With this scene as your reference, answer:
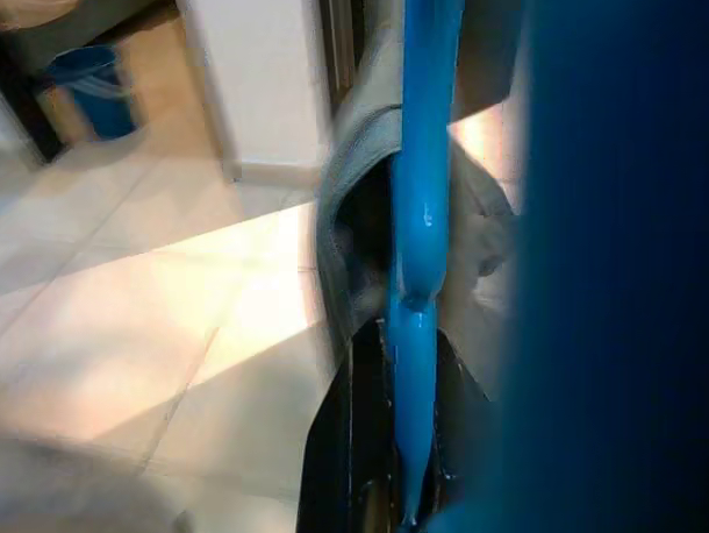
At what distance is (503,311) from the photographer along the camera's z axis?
0.386 feet

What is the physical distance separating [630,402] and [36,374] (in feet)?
3.697

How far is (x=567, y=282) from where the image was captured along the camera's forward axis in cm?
6.3

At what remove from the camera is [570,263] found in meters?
0.063

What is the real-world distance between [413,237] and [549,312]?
22mm

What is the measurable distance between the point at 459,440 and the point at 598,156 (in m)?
0.043

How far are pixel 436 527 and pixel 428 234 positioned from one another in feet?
0.136

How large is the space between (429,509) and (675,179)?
0.174 ft

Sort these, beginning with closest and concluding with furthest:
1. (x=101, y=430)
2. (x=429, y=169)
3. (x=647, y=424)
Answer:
(x=647, y=424) < (x=429, y=169) < (x=101, y=430)

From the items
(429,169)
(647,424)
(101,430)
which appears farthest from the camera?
(101,430)

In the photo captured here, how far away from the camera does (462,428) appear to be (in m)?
0.068

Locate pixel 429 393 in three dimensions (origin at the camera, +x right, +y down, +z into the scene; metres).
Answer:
(0.012, 0.020, 0.074)

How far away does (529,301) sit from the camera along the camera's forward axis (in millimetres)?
78

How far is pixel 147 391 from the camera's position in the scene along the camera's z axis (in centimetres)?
91.0

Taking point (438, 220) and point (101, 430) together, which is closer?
point (438, 220)

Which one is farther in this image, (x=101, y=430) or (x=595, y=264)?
(x=101, y=430)

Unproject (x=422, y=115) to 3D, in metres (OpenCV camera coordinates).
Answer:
(0.011, -0.023, 0.073)

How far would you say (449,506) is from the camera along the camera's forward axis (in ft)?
0.207

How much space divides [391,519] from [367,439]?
1.1 cm

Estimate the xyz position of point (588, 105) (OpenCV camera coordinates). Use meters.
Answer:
(0.030, -0.021, 0.061)

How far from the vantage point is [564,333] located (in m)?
0.064

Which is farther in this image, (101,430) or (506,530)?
(101,430)

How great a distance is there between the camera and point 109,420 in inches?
34.38
